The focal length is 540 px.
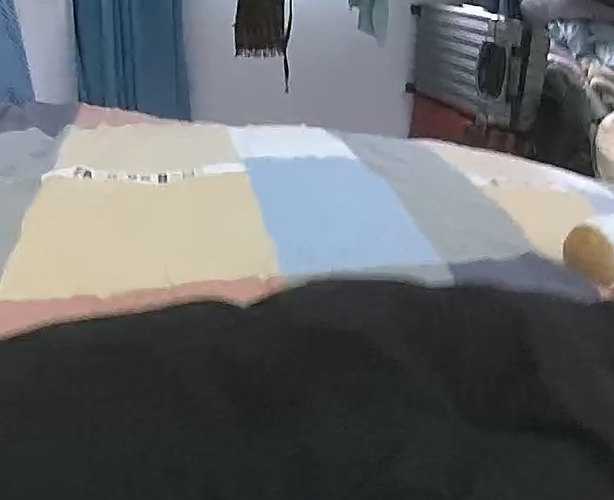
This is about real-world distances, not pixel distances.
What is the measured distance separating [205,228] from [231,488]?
0.41 metres

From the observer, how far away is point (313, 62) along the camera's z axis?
7.354 feet

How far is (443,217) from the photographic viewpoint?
625 mm

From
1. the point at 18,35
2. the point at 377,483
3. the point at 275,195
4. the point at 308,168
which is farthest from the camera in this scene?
the point at 18,35

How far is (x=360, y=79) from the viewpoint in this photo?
2.32m

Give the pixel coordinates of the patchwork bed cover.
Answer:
[136, 225]

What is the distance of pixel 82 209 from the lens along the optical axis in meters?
0.52

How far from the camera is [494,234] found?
60.9cm

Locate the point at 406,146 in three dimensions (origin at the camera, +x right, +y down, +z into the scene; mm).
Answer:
(167, -171, 863)

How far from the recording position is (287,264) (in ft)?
1.58

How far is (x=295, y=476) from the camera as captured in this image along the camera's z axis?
128 mm

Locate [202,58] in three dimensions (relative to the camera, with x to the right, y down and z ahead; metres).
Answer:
(-0.379, -0.805, 2.117)

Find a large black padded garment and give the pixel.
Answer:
(327,433)

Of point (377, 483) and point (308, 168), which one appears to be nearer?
point (377, 483)

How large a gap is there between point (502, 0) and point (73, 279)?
2283 mm

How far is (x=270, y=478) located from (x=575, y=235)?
1.707 feet

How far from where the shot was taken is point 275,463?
130 mm

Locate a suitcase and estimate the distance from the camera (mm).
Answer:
(476, 59), 1841 mm

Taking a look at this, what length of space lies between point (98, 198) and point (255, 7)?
0.97 m

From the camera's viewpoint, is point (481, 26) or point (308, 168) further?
point (481, 26)
